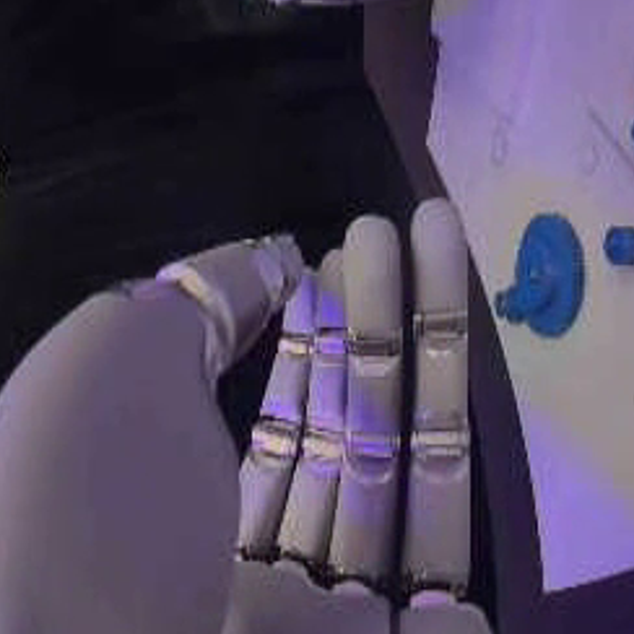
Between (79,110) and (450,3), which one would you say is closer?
(450,3)

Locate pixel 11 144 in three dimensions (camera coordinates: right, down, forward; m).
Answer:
(-1.051, -0.548, 0.902)

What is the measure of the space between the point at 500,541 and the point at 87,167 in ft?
3.456

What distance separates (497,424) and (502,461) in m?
0.026

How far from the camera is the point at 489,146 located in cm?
26.3

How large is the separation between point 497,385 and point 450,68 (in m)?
0.225

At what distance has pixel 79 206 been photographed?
72.4 centimetres

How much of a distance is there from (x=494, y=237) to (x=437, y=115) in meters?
0.136

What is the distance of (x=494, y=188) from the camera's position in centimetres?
26.5

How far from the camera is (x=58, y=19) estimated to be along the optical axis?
658mm

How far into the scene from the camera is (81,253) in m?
0.652

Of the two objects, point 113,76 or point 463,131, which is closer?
point 463,131

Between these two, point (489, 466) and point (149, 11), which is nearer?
point (489, 466)

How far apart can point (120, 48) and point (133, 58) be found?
0.140ft

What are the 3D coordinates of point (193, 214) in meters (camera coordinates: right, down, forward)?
(-0.239, -0.169, 0.670)

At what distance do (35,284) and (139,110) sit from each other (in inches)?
19.83

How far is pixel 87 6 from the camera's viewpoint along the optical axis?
65.2 centimetres

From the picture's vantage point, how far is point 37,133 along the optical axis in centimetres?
88.9

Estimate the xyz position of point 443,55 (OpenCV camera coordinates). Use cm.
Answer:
(13.1, -19.5, 30.8)

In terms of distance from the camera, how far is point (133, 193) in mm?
714

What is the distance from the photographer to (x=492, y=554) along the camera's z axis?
0.959 ft
